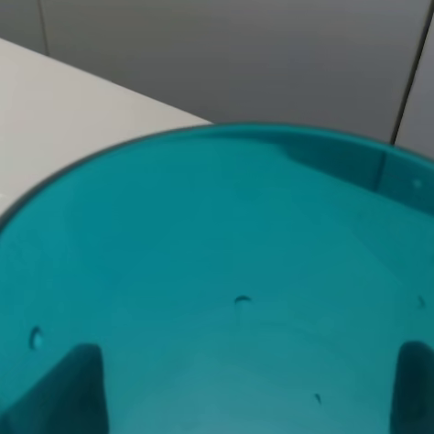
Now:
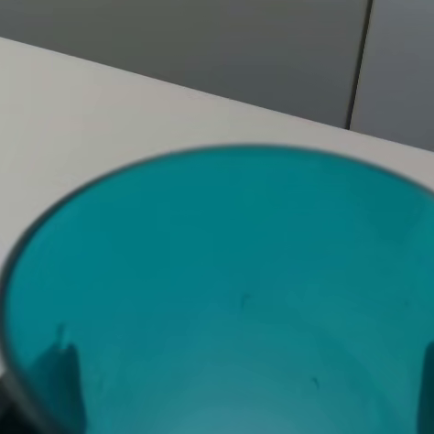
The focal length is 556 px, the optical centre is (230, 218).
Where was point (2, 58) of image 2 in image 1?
[84, 95]
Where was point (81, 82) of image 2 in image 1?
[152, 125]
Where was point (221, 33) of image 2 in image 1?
[271, 76]
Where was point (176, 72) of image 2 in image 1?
[226, 104]
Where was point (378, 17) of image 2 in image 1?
[415, 81]
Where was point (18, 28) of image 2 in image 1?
[88, 51]
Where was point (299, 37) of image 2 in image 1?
[342, 88]
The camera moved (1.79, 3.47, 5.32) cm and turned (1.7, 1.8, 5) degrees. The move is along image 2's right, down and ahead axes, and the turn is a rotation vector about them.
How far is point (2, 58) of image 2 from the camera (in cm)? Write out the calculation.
In image 1: (84, 95)
Lens distortion: small
Without the rotation = (84, 95) rotated by (-1.7, -1.8, -5) degrees = (57, 125)
Disparity in y = 125 - 58 = 67 px
Pixels from centre = 125 - 218 = -93 px
Depth = (focal length * move down - pixels from centre * move ahead) / disparity = (556 * 3.47 - (-93) * 5.32) / 67 = (1929.32 - (-494.76)) / 67 = 2424.08 / 67 = 36.2 cm
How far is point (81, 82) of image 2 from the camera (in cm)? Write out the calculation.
In image 1: (152, 125)
Lens distortion: small
Without the rotation = (152, 125) rotated by (-1.7, -1.8, -5) degrees = (127, 149)
Disparity in y = 149 - 82 = 67 px
Pixels from centre = 149 - 218 = -69 px
Depth = (focal length * move down - pixels from centre * move ahead) / disparity = (556 * 3.47 - (-69) * 5.32) / 67 = (1929.32 - (-367.08)) / 67 = 2296.4 / 67 = 34.3 cm
